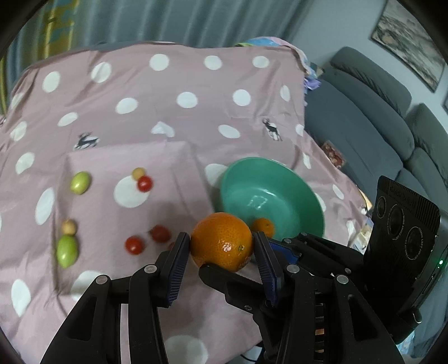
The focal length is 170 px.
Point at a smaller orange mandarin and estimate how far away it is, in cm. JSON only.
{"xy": [263, 227], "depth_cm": 28.6}
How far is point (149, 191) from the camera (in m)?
0.302
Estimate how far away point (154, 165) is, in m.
0.332
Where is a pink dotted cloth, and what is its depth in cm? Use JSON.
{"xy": [168, 126], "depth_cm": 41.7}
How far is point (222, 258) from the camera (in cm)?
10.5
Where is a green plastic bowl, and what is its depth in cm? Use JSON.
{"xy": [280, 179], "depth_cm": 35.9}
